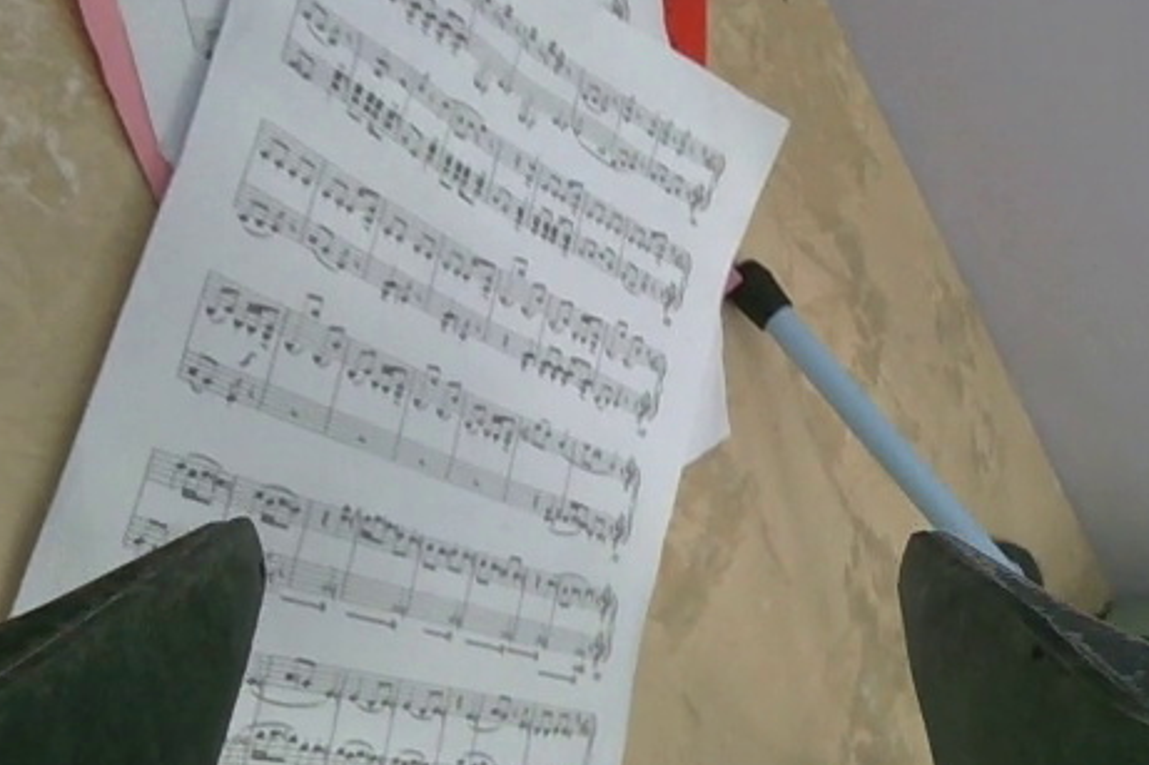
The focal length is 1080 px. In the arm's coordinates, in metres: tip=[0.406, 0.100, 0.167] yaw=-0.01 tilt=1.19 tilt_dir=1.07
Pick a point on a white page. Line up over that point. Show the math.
White page: pixel (467, 188)
Spot straight below the gripper: (102, 525)
Gap right in the picture ≈ 0.104 m
Gap up in the picture ≈ 0.102 m
Picture right, in the arm's axes = (cos(yaw), sin(yaw)) = (cos(-0.01), sin(-0.01)) = (1.000, -0.010)
Picture up, in the arm's axes = (-sin(yaw), cos(yaw)) = (0.010, 1.000)
Move = gap right · picture right + gap up · picture up = 0.104 · (1.000, -0.010) + 0.102 · (0.010, 1.000) = (0.105, 0.101) m
Target = tip + move = (0.406, 0.100) + (0.105, 0.101) = (0.511, 0.201) m
Distance to move = √(0.105² + 0.101²) = 0.146 m
Lined up already (within 0.02 m)? 0.146 ≥ 0.02, so no
